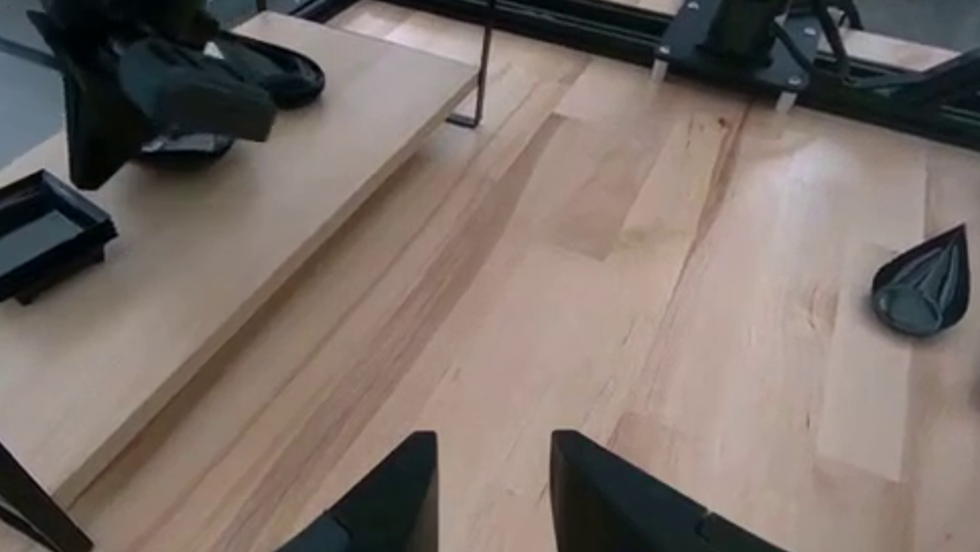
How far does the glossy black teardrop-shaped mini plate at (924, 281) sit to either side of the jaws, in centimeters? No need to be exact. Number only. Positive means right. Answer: 28
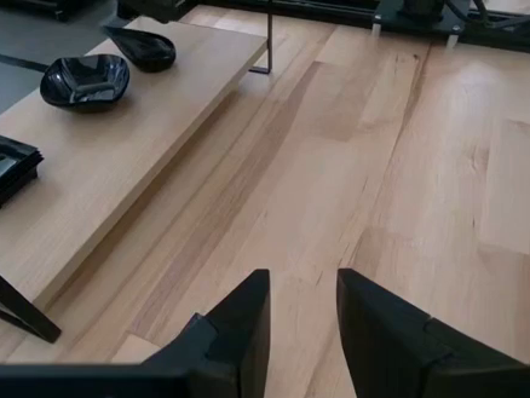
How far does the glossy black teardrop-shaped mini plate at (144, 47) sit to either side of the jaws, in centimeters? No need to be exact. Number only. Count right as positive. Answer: -15
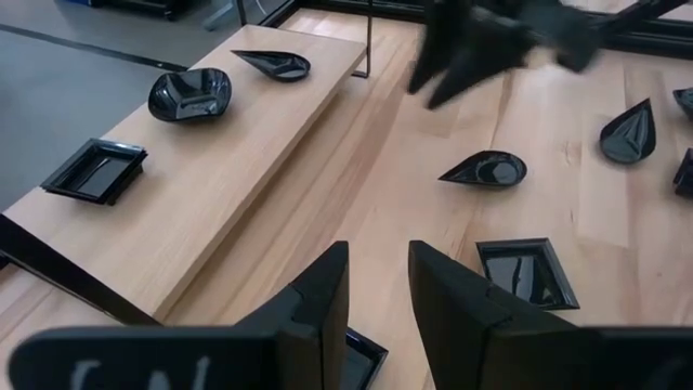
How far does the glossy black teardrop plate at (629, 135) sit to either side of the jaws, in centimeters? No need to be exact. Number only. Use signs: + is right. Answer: 29
